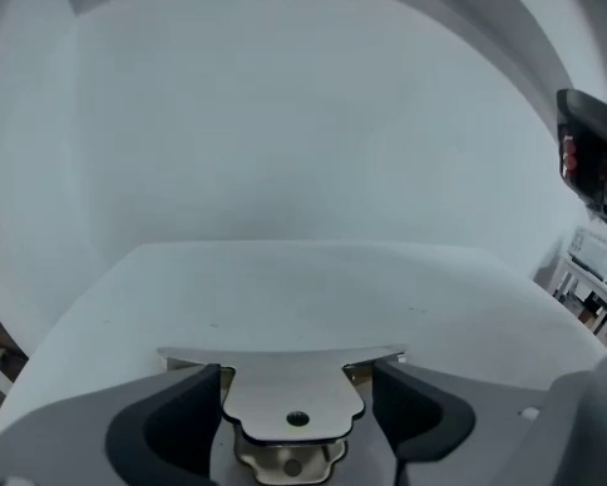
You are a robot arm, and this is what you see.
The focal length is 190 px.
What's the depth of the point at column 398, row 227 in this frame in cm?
About 45.9 cm.
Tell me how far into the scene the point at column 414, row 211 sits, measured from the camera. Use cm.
About 44.9 cm.
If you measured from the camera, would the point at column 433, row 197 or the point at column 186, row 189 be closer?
The point at column 186, row 189.
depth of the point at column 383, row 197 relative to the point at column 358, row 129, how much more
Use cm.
About 7.0 cm.
